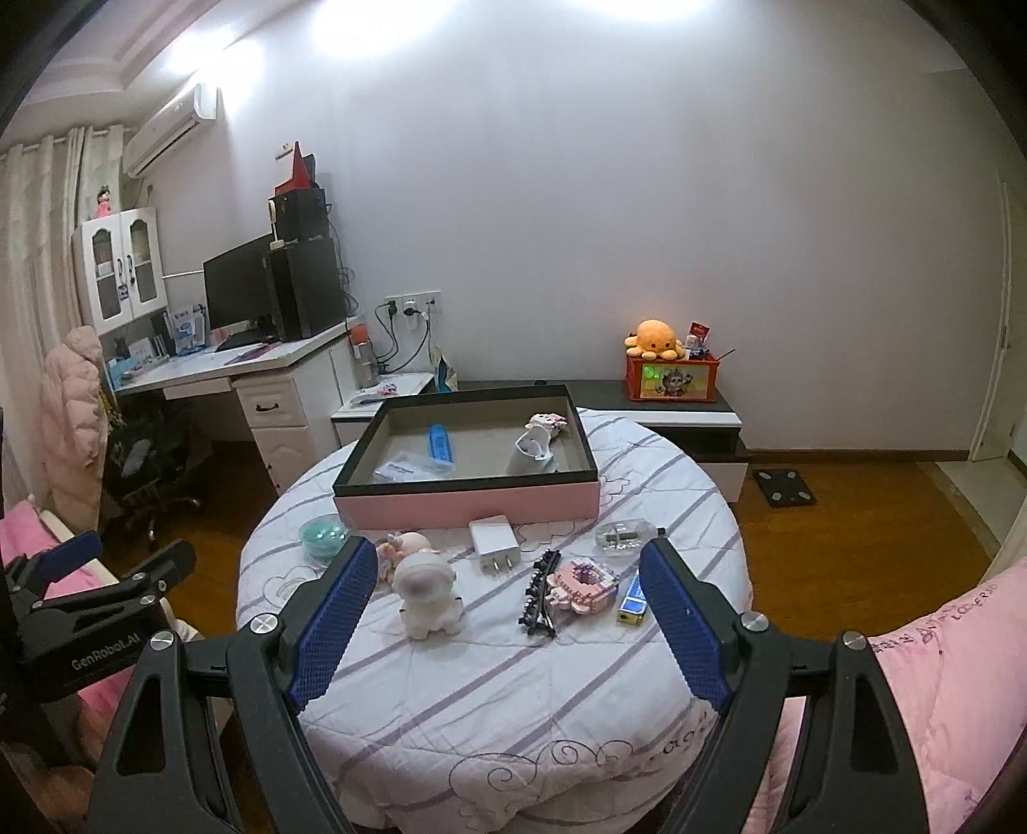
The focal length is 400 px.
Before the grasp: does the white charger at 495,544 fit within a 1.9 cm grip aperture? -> no
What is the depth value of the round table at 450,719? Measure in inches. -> Close to 8.8 in.
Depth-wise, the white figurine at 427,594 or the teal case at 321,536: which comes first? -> The white figurine is the nearer one.
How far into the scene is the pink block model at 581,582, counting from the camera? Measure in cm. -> It's roughly 31.5 cm from the lens.
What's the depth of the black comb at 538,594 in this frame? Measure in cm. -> I'd say 31.5 cm.
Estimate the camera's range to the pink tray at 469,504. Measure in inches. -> 15.6 in.
